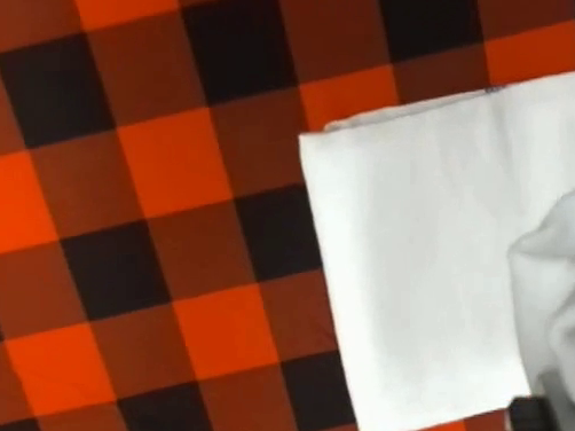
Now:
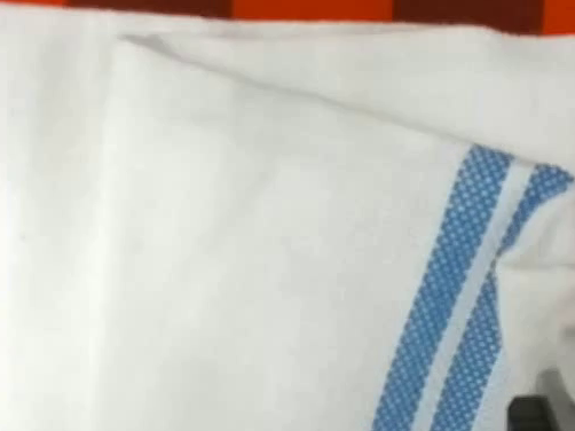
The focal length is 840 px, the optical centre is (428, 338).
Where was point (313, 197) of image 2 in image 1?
[560, 176]
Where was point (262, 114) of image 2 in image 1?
[525, 137]
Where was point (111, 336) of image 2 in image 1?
[461, 278]
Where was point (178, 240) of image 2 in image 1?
[489, 217]
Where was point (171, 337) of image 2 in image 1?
[493, 272]
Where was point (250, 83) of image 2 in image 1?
[515, 121]
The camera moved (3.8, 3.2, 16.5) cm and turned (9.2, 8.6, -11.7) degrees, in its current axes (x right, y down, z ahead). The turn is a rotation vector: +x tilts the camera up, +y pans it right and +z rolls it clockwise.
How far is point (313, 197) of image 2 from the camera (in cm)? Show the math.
In image 1: (560, 176)
Lens distortion: small
With the camera's turn undone = (560, 176) rotated by (-9.2, -8.6, 11.7) degrees = (448, 330)
Disparity in x = 448 - 313 = 135 px
Pixels from centre = 448 - 428 = 20 px
Depth = (focal length * move right - pixels from centre * move ahead) / disparity = (840 * 3.8 - 20 * 16.5) / 135 = (3192 - 330) / 135 = 2862 / 135 = 21.2 cm
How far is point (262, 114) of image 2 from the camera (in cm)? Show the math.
In image 1: (525, 137)
Lens distortion: small
With the camera's turn undone = (525, 137) rotated by (-9.2, -8.6, 11.7) degrees = (422, 286)
Disparity in y = 286 - 114 = 172 px
Pixels from centre = 286 - 338 = -52 px
Depth = (focal length * move down - pixels from centre * move ahead) / disparity = (840 * 3.2 - (-52) * 16.5) / 172 = (2688 - (-858)) / 172 = 3546 / 172 = 20.6 cm
